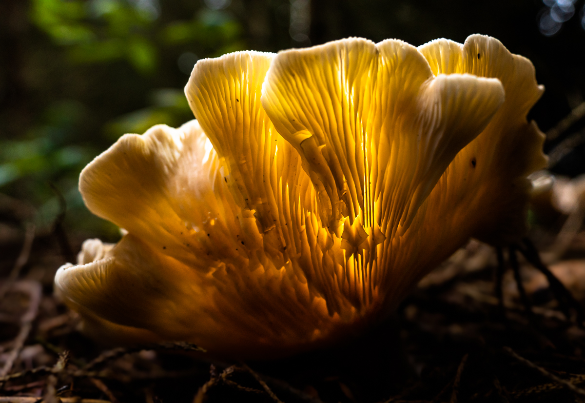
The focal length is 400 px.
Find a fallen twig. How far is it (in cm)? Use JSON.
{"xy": [140, 348], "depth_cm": 8.5}
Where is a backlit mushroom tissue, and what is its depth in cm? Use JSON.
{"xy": [304, 193], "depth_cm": 8.4}
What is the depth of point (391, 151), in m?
0.080
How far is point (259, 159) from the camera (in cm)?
8.2
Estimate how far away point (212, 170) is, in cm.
8.7
